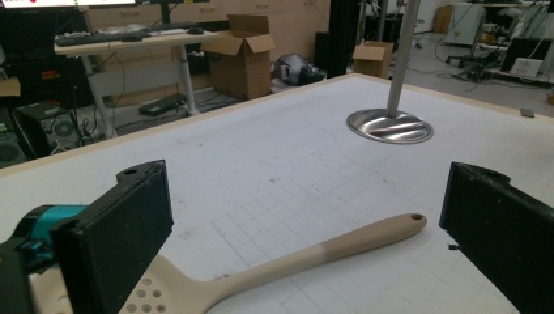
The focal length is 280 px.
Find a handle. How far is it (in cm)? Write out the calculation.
Position in the image: (391, 230)
Edges: (220, 287), (425, 219)
Size in the image = √((425 − 220)² + (287 − 219)²) = 216 px
Physical size ≈ 20.6 cm
Distance = focal length × physical size ÷ size in the image = 280 × 20.6 ÷ 216 = 26.7 cm
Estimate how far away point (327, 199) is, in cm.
33.6
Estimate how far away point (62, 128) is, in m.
1.46
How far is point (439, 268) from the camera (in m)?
0.25
